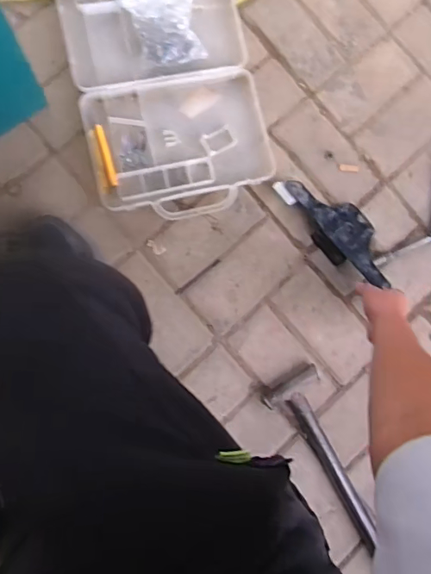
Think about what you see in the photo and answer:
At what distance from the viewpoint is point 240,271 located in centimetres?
80.2

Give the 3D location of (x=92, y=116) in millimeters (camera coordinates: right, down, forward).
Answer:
(-191, -265, 752)

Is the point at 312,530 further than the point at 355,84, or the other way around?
the point at 355,84

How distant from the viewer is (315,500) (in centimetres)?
79.9

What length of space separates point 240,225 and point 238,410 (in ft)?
0.979

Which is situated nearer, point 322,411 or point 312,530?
point 312,530

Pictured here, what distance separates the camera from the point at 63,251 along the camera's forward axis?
0.727m

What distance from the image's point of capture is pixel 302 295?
2.677 feet

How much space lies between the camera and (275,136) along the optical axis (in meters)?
0.832

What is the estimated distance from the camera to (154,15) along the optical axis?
74.1 centimetres

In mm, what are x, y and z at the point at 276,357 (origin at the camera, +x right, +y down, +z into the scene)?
(100, 114, 806)

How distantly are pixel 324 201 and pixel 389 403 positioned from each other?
1.467ft

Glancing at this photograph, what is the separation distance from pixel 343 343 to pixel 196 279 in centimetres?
26.5

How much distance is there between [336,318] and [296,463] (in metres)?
0.242

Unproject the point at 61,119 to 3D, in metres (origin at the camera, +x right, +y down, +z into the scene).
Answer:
(-0.246, -0.269, 0.775)

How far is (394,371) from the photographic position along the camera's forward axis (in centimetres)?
48.5

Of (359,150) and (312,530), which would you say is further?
(359,150)

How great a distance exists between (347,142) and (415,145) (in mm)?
122

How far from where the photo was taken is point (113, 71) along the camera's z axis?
756mm

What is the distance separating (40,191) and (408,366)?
23.47 inches

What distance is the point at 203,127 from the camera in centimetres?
78.7
